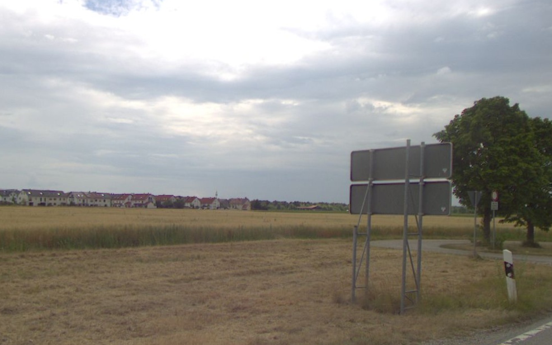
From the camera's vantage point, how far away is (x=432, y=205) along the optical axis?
34.3 feet

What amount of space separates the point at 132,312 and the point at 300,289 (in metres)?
4.23

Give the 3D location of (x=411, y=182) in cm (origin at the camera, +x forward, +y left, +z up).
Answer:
(1019, -232, -18)

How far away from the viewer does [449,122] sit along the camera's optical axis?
3496 centimetres

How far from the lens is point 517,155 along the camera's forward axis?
1280 inches

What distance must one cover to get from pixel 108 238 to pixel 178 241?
4048 mm

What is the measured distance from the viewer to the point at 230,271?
1484 cm

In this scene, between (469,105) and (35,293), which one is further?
(469,105)

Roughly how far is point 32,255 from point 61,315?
9.92 metres

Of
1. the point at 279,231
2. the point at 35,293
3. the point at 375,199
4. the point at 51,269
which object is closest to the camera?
the point at 35,293

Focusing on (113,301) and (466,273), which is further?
(466,273)

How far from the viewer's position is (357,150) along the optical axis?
38.1 feet

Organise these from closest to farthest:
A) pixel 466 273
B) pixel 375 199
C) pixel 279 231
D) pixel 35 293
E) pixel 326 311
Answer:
pixel 326 311 < pixel 35 293 < pixel 375 199 < pixel 466 273 < pixel 279 231

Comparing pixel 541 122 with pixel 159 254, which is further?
pixel 541 122

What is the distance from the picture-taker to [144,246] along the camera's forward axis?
2164 cm

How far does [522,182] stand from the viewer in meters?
34.0

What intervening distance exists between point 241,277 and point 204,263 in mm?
2642

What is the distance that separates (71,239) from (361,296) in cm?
1401

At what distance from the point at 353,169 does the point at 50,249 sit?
12.8 m

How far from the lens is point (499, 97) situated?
33.8 metres

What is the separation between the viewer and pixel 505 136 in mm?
32863

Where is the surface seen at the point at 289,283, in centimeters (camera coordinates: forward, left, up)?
(1319, -31, -253)

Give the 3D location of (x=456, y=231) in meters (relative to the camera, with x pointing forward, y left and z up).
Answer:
(48.64, -14.79, -4.84)
